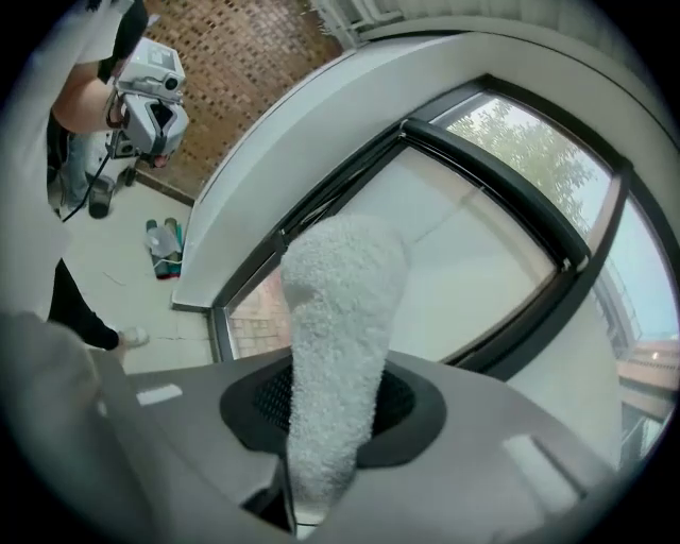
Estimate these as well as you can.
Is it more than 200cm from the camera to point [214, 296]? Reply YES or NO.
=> NO
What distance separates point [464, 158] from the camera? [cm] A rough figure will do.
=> Close to 39cm.
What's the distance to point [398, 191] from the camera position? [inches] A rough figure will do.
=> Close to 23in.
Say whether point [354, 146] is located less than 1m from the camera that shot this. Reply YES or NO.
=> YES
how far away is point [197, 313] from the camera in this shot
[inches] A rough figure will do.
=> 35in or so.
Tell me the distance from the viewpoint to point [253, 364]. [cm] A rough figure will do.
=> Depth: 7cm.
